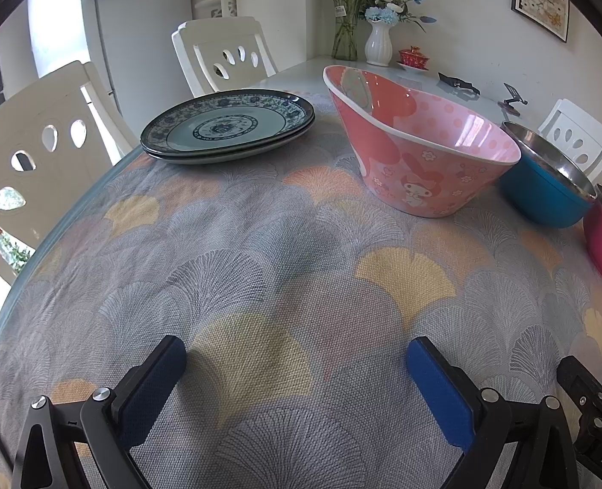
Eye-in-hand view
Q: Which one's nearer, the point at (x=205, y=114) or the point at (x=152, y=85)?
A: point at (x=205, y=114)
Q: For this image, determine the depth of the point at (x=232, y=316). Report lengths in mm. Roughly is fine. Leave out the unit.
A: 116
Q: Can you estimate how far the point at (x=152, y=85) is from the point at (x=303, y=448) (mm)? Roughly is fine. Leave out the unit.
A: 1135
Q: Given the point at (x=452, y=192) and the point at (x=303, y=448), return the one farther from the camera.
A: point at (x=452, y=192)
